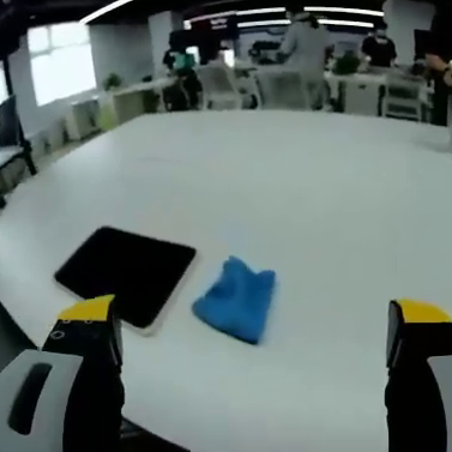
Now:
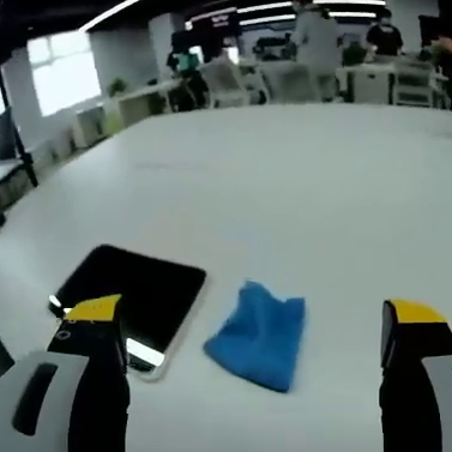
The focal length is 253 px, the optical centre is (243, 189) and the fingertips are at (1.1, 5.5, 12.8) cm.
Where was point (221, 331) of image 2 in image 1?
[207, 293]
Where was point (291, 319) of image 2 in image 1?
[263, 287]
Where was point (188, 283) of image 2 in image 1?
[180, 260]
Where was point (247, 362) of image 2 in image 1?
[226, 319]
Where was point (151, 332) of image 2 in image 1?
[147, 298]
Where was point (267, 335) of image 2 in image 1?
[244, 298]
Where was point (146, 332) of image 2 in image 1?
[142, 298]
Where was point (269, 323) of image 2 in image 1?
[246, 290]
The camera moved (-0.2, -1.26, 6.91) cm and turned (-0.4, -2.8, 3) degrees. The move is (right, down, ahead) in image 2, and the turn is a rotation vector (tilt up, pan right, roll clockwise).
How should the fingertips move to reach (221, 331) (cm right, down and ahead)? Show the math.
Same point in image 1: (207, 293)
Lens distortion: too large to triangulate
Estimated depth ≈ 23.1 cm
Right of the camera ≈ -2.2 cm
Down from the camera ≈ 14.6 cm
From the fingertips = (right, down, depth) - fingertips = (-2.2, 14.6, 23.1) - (1.1, 5.5, 12.8) = (-3.3, 9.1, 10.3) cm
Between the fingers? no
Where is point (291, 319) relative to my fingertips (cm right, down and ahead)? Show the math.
Same point in image 1: (263, 287)
Lens distortion: too large to triangulate
Estimated depth ≈ 22.7 cm
Right of the camera ≈ 4.9 cm
Down from the camera ≈ 13.1 cm
From the fingertips = (right, down, depth) - fingertips = (4.9, 13.1, 22.7) - (1.1, 5.5, 12.8) = (3.8, 7.6, 9.9) cm
Between the fingers? no
